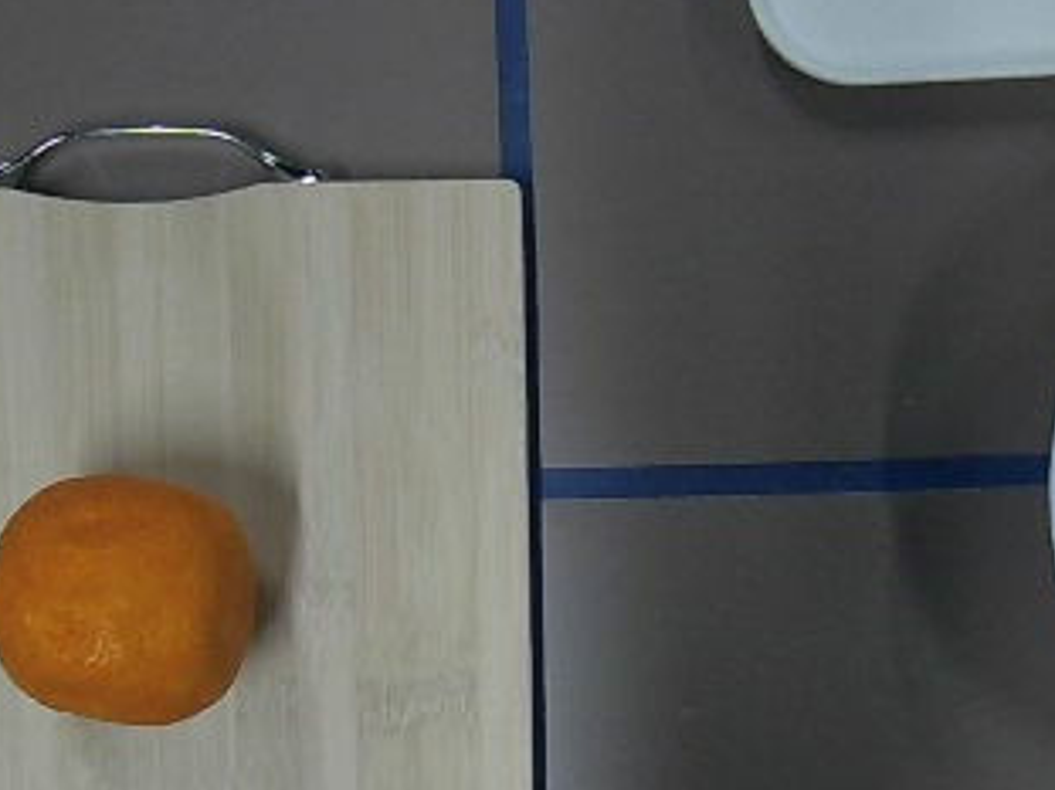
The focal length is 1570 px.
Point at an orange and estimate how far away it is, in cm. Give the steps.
Pixel: (127, 581)
Edges: (103, 716), (142, 478)
Size in pixels = sqrt((142 - 103)^2 + (716 - 478)^2) = 241 px
Real size ≈ 6.8 cm
Depth = focal length * real size / size in pixels = 1570 * 6.8 / 241 = 44.3 cm
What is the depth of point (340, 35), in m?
0.492
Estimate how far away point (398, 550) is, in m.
0.488
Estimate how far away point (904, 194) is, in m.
0.489
